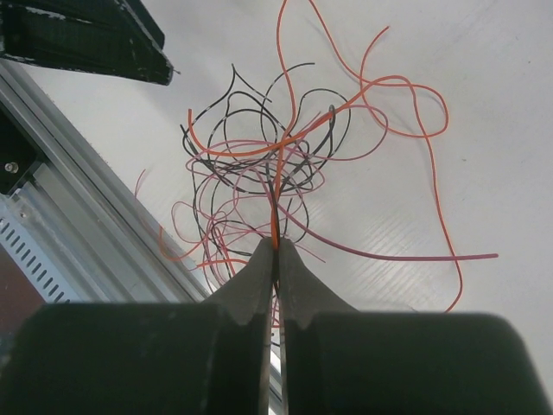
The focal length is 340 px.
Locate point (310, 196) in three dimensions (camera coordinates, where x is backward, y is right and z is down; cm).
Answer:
(-33.9, 3.5, -1.4)

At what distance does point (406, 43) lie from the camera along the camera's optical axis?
12.81 inches

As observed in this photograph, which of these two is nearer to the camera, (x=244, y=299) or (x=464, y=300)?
(x=244, y=299)

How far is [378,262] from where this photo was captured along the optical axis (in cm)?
32.6

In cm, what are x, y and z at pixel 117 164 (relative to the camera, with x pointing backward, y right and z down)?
(-38.0, -18.1, -5.2)

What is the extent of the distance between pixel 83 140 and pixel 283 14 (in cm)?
26.8

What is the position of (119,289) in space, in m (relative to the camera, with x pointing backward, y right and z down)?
(-0.372, -0.175, 0.088)

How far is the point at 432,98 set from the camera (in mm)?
320

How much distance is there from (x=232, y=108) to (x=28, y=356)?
349mm

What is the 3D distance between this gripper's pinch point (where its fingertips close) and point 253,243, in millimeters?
202

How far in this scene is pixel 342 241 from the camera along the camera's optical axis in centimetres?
33.2

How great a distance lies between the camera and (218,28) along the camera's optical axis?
1.184 feet

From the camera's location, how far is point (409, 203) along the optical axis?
32.2cm

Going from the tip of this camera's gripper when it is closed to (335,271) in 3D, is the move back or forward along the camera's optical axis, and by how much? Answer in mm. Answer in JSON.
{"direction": "forward", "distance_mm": 184}

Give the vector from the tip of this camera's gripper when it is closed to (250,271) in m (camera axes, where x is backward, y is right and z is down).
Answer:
(0.045, -0.007, 0.002)

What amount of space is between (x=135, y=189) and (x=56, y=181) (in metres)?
0.11

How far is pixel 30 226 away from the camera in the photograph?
400 millimetres

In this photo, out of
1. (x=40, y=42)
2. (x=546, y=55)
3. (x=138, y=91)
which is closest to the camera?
(x=40, y=42)

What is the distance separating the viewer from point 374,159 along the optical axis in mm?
329

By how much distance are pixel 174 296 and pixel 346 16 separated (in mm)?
343

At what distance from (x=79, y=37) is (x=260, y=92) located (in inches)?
7.99

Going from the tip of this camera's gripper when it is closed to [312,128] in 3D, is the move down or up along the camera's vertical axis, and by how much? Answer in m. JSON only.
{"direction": "up", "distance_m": 0.101}

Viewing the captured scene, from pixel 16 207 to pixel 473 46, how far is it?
0.53m

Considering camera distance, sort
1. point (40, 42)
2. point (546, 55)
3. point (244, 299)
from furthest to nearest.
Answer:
1. point (546, 55)
2. point (40, 42)
3. point (244, 299)

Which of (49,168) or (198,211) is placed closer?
(198,211)

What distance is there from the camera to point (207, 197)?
35.9 cm

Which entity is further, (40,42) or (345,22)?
(345,22)
